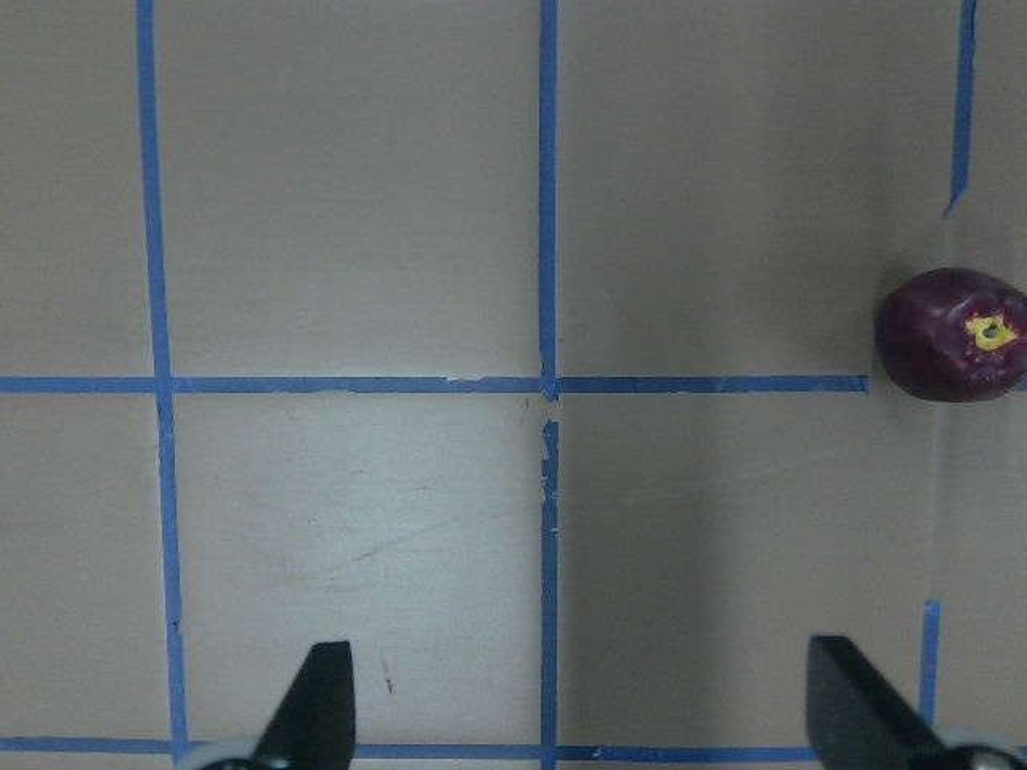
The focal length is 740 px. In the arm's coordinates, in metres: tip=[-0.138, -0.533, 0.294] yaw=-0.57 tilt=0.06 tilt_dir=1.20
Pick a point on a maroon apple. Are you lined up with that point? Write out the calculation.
Maroon apple: pixel (950, 329)
Spot straight below the gripper: (548, 455)
Error right in the image ≈ 0.204 m
Error up in the image ≈ 0.070 m
Image right, in the arm's axes = (cos(yaw), sin(yaw)) = (cos(-0.57), sin(-0.57)) = (0.842, -0.540)
Image up, in the arm's axes = (-sin(yaw), cos(yaw)) = (0.540, 0.842)
Move = error right * image right + error up * image up = 0.204 * (0.842, -0.540) + 0.070 * (0.540, 0.842) = (0.210, -0.051) m
Target = tip + move = (-0.138, -0.533) + (0.210, -0.051) = (0.072, -0.584) m
Length of the move = sqrt(0.210^2 + (-0.051)^2) = 0.216 m
Lined up (within 0.02 m)? 0.216 >= 0.02, so no
